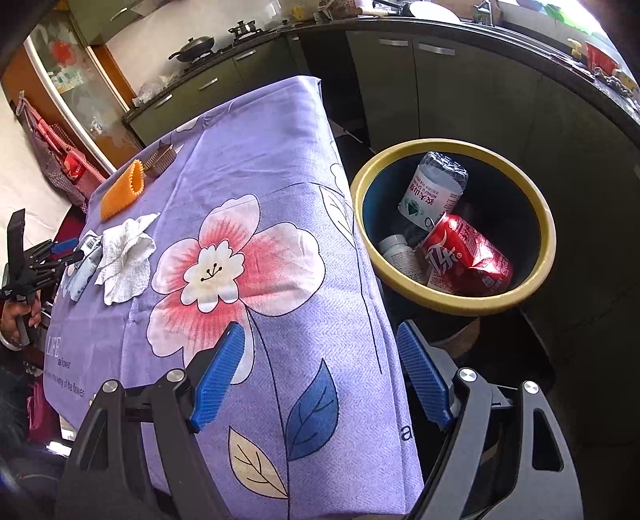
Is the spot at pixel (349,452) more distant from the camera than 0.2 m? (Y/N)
N
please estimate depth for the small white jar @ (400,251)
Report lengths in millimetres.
about 302 mm
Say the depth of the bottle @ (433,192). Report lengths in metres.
about 0.262 m
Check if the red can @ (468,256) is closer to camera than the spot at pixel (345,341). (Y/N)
N
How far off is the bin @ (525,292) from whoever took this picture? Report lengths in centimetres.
about 14.9 cm
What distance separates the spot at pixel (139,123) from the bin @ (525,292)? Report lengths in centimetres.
about 208.3 cm
